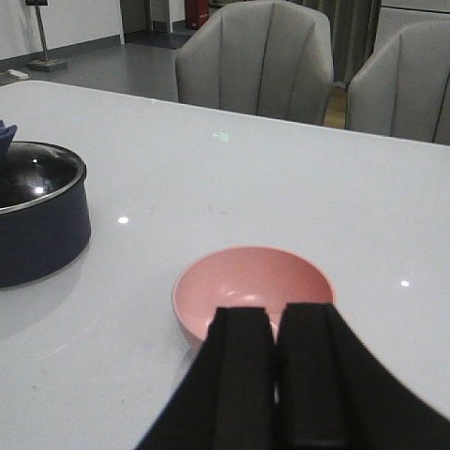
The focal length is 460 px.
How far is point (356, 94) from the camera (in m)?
1.205
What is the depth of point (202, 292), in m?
0.417
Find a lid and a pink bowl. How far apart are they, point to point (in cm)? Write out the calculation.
Lid: at (37, 171), depth: about 48.8 cm
Pink bowl: at (263, 277), depth: about 44.0 cm
Difference in the image plane: about 26.0 cm
Depth difference = 48.8 - 44.0 = 4.8 cm
Straight-line distance = sqrt(difference in the image plane^2 + depth difference^2) = sqrt(26.0^2 + 4.8^2) = 26.4 cm
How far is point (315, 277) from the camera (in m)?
0.417
